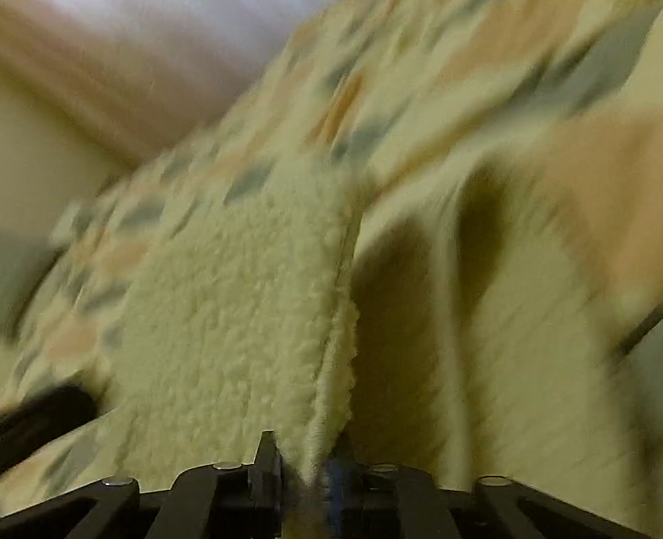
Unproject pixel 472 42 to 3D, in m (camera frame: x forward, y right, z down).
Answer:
(0.466, 0.142, -0.231)

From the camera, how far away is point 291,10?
1774 mm

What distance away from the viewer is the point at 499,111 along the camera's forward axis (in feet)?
1.229

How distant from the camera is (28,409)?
0.602ft

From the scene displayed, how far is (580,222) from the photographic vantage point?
23.7cm

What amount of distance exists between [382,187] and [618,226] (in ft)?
0.781

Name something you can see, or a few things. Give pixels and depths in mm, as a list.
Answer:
- quilt [616, 154]: 245 mm

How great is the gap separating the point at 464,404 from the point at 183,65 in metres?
2.098

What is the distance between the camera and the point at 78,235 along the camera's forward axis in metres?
1.543

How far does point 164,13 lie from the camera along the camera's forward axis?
179.0cm

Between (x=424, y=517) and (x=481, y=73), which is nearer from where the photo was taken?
(x=424, y=517)

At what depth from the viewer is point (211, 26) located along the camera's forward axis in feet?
6.010

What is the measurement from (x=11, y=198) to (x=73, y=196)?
0.960 ft

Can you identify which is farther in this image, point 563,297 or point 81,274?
point 81,274

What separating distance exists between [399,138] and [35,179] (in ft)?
6.353

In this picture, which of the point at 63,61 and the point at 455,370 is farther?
the point at 63,61

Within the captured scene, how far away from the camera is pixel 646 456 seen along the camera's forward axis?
15.2 cm

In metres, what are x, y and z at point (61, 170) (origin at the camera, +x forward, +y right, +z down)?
(1.994, -1.169, -0.466)
